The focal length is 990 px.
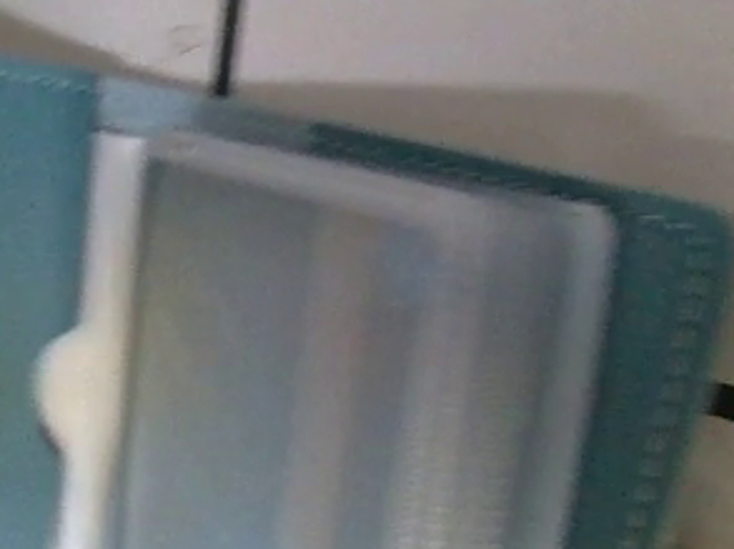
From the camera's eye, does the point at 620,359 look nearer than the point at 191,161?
Yes

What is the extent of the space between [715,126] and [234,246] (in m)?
0.059

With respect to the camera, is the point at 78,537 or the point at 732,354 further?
the point at 78,537

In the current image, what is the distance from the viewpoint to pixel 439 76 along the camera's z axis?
128 mm

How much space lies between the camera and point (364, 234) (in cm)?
11.5

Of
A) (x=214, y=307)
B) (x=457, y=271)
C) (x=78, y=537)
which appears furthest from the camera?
(x=78, y=537)

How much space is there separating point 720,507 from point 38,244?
0.109 meters

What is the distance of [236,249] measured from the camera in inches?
5.01

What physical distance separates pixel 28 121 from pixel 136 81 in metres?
0.018

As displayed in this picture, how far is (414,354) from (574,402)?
0.75 inches

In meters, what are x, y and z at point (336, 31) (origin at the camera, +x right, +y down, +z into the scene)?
(-0.004, -0.032, 0.136)

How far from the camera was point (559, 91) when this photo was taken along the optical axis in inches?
4.72

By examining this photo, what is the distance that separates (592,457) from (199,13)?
0.086m

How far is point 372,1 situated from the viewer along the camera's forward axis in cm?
13.3

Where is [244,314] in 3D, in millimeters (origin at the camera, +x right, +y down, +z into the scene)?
(-16, 5, 127)

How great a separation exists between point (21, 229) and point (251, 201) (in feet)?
0.175

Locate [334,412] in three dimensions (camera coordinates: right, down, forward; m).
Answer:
(-0.004, 0.017, 0.118)

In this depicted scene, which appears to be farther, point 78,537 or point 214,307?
point 78,537

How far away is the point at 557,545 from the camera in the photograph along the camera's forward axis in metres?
0.114

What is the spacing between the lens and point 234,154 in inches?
5.04

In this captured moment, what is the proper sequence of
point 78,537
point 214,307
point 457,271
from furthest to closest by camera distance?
point 78,537 > point 214,307 > point 457,271

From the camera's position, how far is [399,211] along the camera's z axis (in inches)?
4.40

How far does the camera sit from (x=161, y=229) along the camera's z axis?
0.136 metres
